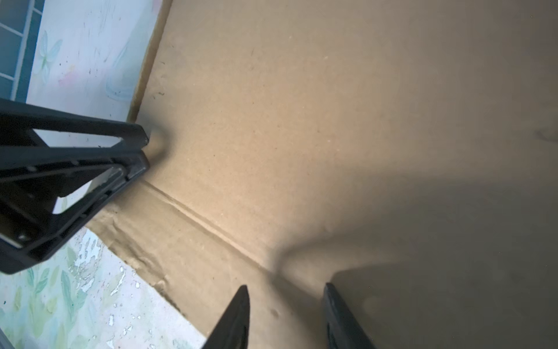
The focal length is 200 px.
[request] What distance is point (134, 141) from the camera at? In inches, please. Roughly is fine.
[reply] 6 inches
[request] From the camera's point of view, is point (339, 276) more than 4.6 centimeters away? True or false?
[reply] true
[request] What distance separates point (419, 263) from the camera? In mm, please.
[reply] 81 millimeters
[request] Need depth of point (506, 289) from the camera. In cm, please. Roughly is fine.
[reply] 7 centimeters
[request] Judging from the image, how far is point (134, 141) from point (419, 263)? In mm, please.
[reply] 186 millimeters
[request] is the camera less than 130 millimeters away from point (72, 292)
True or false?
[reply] false
